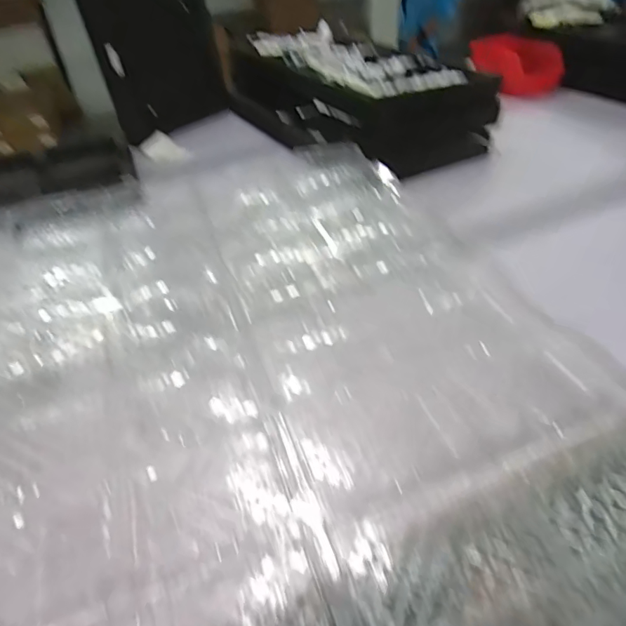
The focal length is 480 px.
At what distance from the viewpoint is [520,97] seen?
2.856 ft

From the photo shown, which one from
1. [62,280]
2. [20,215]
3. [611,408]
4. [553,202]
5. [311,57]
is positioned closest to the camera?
[611,408]

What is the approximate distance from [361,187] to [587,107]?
0.55 m

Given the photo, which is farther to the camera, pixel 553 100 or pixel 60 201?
pixel 553 100

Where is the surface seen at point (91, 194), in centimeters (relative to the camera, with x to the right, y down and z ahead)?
(-24.2, -12.9, 52.4)

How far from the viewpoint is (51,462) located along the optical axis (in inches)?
11.79

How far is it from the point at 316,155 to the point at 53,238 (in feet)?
1.01

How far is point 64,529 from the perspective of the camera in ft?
0.88

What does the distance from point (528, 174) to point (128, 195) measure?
50.9 cm

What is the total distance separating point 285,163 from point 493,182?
0.27 meters

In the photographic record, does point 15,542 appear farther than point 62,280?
No

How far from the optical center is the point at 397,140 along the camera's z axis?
0.62 meters

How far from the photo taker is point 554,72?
85.9 centimetres

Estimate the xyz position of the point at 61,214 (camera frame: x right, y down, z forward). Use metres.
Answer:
(-0.264, -0.104, 0.503)

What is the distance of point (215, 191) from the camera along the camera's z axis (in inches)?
20.99

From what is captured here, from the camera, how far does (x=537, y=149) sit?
693 millimetres

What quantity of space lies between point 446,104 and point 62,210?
18.97 inches

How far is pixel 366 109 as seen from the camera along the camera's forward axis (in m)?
0.61

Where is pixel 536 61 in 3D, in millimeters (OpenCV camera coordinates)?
(399, -449, 856)

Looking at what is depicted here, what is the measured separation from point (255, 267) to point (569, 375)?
0.27 metres

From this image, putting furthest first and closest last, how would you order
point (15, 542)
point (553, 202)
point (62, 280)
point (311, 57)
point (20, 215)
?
point (311, 57) → point (553, 202) → point (20, 215) → point (62, 280) → point (15, 542)

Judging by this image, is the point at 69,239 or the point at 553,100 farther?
the point at 553,100

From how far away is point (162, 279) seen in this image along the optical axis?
0.46 metres
